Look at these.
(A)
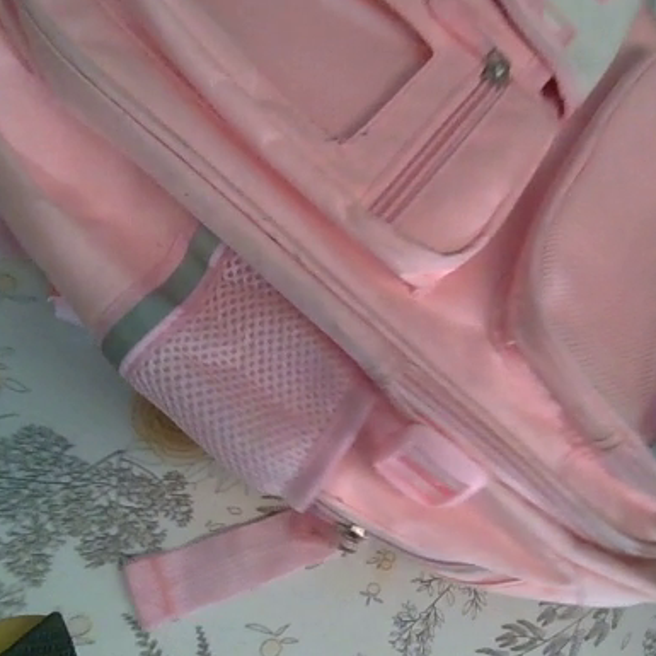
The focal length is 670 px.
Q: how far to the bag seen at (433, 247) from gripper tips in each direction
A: Right by 1.2 cm / up by 2.6 cm / forward by 13.3 cm
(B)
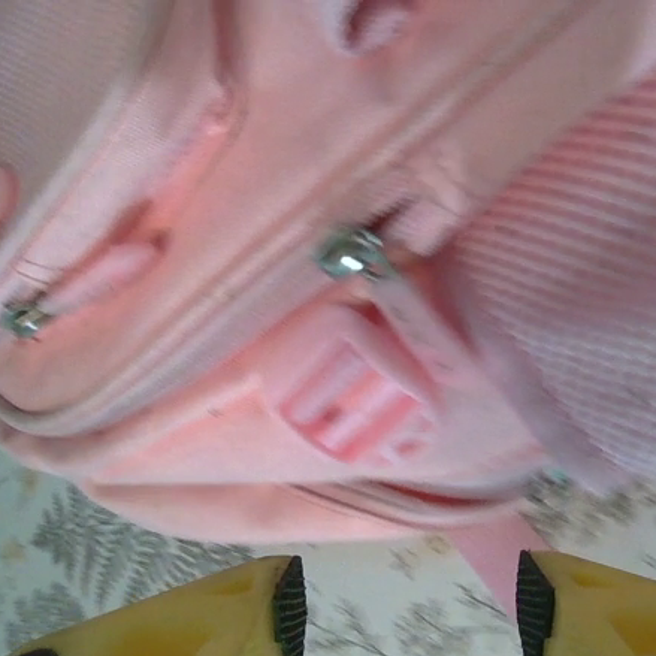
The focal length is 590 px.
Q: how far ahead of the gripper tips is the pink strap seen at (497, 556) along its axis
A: 7.8 cm
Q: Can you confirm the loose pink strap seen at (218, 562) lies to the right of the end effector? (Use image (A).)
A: No
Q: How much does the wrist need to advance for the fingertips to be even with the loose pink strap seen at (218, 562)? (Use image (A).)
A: 14.4 cm
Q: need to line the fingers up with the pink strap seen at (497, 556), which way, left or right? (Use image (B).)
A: Right
